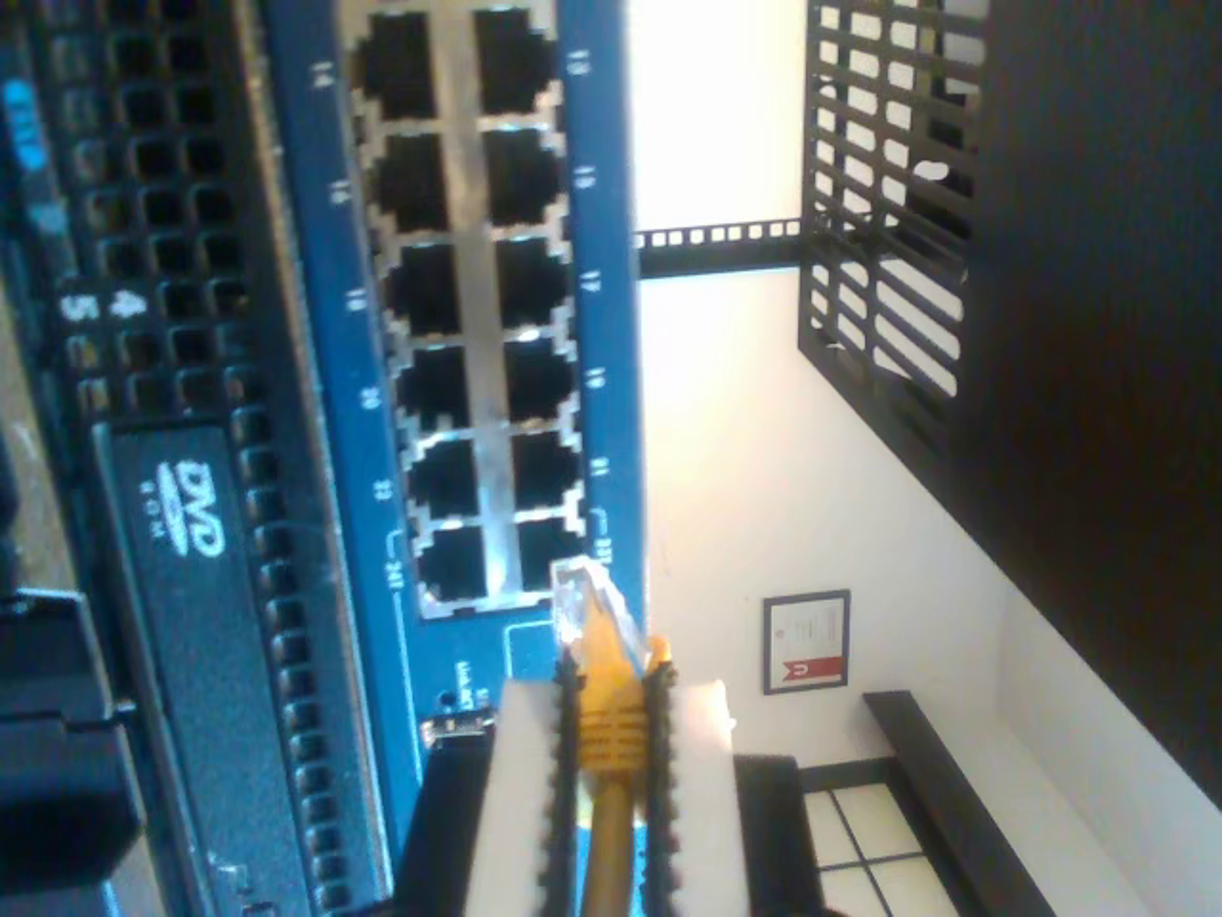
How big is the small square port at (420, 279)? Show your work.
Physical size ≈ 1.2 cm
Edges: (418, 248), (424, 335)
Size in pixels = √((424 − 418)² + (335 − 248)²) = 87 px
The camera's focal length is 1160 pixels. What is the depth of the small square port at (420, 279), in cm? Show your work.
Distance = focal length × physical size ÷ size in pixels = 1160 × 1.2 ÷ 87 = 16.0 cm
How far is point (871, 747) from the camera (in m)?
2.894
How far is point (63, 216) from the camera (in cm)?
13.3
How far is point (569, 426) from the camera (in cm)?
16.8
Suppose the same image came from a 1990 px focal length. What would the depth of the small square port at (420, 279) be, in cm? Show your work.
Distance = focal length × physical size ÷ size in pixels = 1990 × 1.2 ÷ 87 = 27.4 cm
